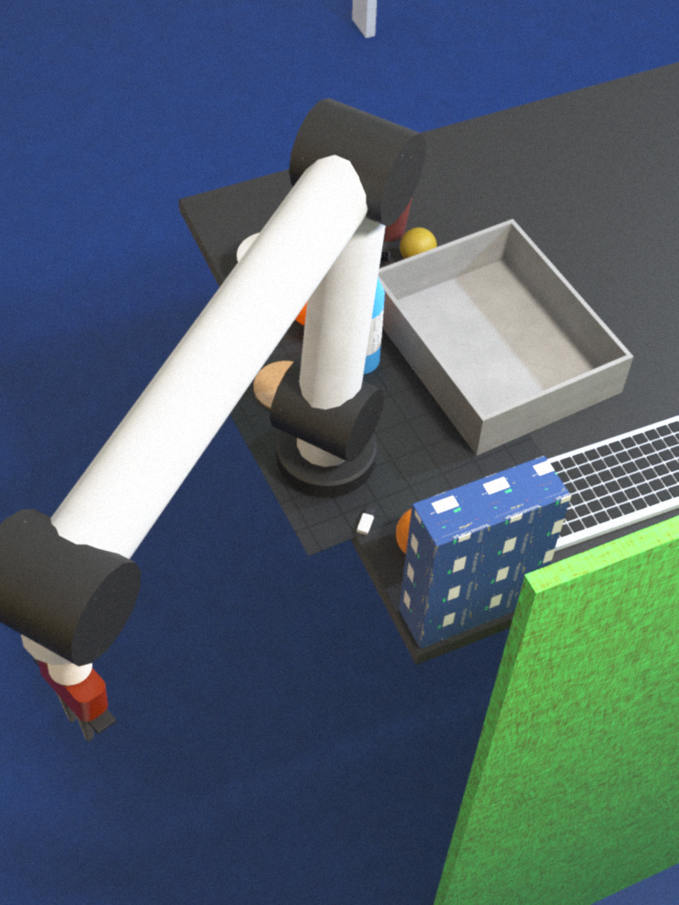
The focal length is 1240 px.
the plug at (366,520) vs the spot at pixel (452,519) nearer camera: The spot at pixel (452,519)
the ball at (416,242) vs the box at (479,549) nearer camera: The box
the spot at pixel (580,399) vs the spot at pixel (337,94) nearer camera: The spot at pixel (580,399)
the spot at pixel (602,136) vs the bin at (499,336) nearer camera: The bin at (499,336)
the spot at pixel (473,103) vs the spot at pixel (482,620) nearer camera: The spot at pixel (482,620)
